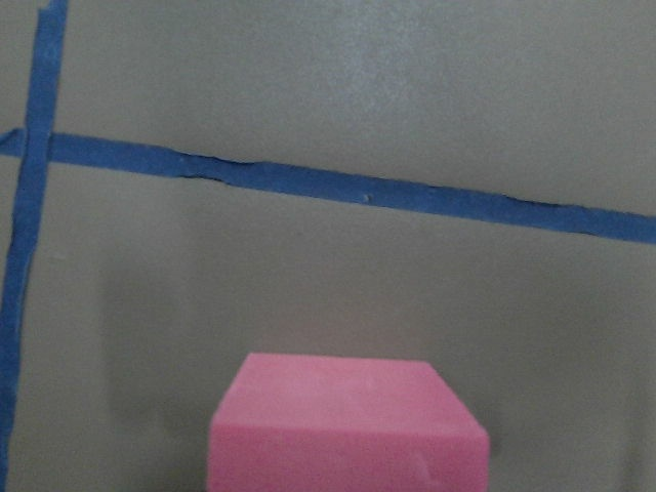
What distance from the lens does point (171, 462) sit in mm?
164

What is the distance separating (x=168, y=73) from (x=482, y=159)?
111mm

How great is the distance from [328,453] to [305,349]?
2.49 inches

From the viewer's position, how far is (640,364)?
0.551ft

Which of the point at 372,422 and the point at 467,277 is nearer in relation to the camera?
the point at 372,422

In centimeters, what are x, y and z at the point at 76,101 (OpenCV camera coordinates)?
(-8.5, -4.8, 16.0)

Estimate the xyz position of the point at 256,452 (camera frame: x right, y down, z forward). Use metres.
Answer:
(-0.016, 0.045, 0.102)

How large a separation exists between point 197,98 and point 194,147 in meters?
0.016

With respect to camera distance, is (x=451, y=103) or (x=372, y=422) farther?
(x=451, y=103)

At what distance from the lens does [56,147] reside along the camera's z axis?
0.525ft

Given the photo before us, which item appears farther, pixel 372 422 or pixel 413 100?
pixel 413 100

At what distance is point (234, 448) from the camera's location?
10.2cm

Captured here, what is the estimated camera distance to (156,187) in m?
0.161

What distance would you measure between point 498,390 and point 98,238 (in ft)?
0.485

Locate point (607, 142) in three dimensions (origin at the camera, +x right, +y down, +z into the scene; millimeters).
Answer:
(97, -35, 165)

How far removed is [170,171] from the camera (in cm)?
16.1

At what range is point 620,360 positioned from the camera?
16.8 centimetres

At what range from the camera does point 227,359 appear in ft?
0.537

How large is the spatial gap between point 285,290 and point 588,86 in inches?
5.00

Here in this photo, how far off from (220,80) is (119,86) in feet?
0.112

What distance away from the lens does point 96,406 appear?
163 mm
